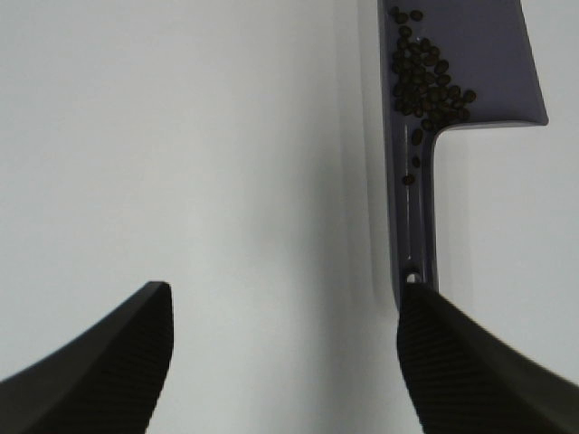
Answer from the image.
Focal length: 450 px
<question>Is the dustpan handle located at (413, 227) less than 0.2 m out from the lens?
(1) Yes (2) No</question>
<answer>2</answer>
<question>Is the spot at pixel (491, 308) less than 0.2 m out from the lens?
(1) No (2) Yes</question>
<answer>1</answer>
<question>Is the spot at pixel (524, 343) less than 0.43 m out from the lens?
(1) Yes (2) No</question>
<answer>1</answer>
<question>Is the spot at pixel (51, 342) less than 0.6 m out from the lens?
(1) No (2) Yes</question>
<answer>2</answer>
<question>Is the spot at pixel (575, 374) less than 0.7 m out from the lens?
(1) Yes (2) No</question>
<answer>1</answer>
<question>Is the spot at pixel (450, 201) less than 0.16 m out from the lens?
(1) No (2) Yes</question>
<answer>1</answer>
